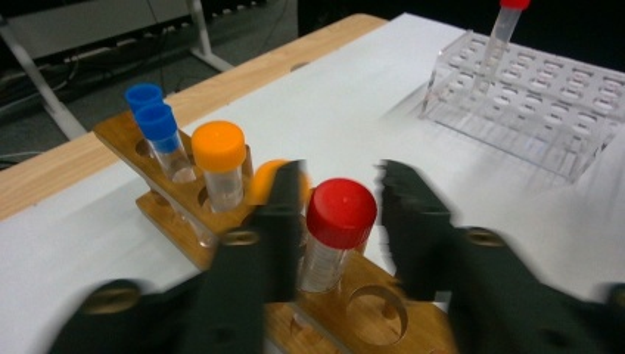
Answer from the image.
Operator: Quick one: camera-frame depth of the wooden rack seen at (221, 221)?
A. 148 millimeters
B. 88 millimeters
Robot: A.
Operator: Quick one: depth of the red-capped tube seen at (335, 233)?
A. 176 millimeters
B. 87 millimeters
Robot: B.
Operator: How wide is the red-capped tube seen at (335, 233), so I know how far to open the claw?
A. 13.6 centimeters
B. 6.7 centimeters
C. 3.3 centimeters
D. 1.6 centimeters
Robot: D.
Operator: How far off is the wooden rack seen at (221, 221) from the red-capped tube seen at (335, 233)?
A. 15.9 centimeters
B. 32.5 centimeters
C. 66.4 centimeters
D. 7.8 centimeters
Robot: D.
